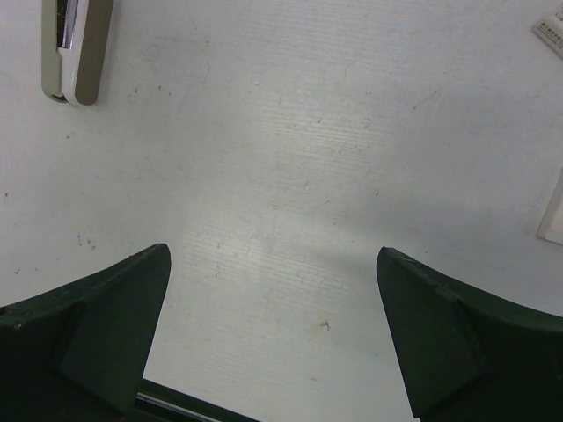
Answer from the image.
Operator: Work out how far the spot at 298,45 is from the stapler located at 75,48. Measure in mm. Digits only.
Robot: 187
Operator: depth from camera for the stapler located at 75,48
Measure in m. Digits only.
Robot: 0.287
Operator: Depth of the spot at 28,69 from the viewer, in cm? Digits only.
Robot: 33.0
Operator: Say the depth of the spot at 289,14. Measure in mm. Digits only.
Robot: 269
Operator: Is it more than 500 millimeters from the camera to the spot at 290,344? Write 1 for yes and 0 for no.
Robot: 0
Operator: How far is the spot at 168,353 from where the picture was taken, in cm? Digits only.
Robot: 32.4
